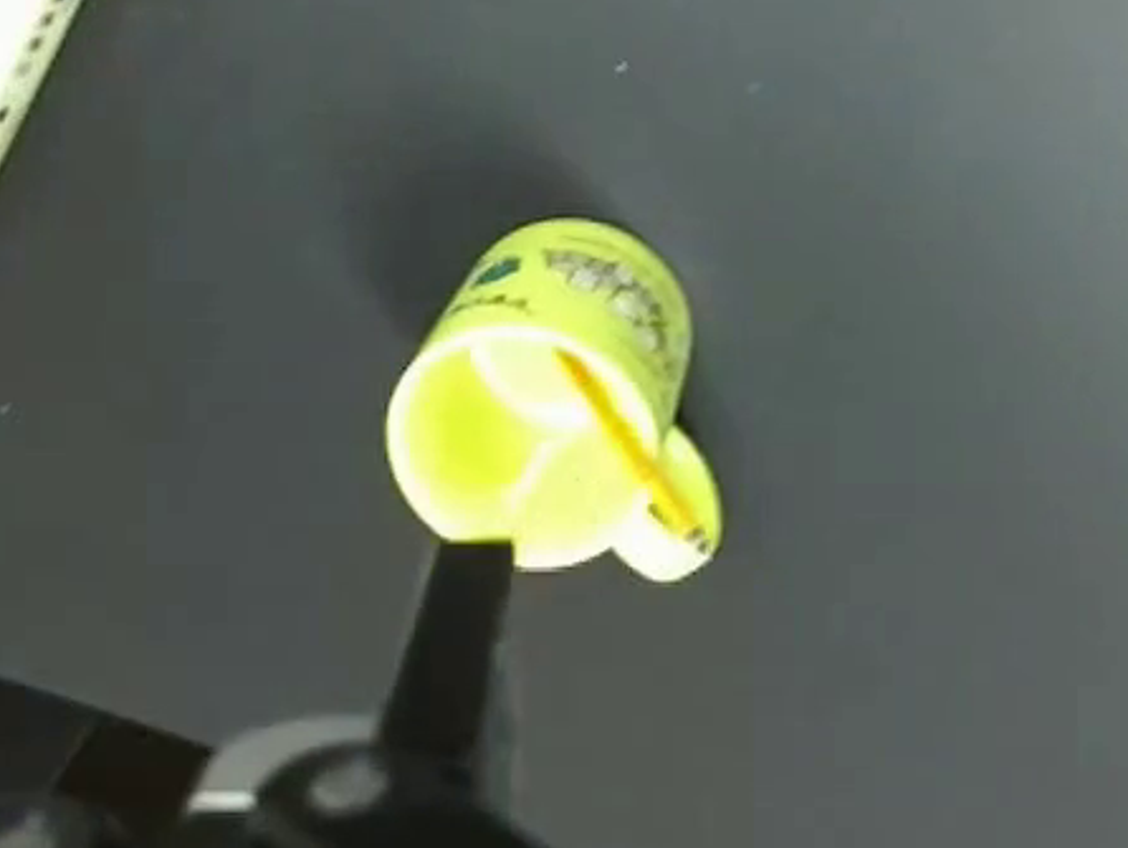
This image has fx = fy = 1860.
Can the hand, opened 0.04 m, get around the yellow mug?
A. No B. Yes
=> A.
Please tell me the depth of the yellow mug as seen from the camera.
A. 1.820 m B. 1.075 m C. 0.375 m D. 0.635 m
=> D.
